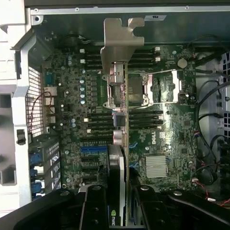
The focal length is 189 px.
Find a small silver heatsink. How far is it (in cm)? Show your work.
Location: (155, 165)
Opposite edges: (156, 155), (157, 178)
Span in the image = √((157 - 156)² + (178 - 155)²) = 23 px
Real span ≈ 4.7 cm
Depth = focal length · real span / span in the image = 189 · 4.7 / 23 = 38.6 cm
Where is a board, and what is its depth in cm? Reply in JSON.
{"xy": [172, 129], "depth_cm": 39.1}
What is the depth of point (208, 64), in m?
0.406
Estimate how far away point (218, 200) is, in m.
0.348
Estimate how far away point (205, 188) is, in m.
0.390
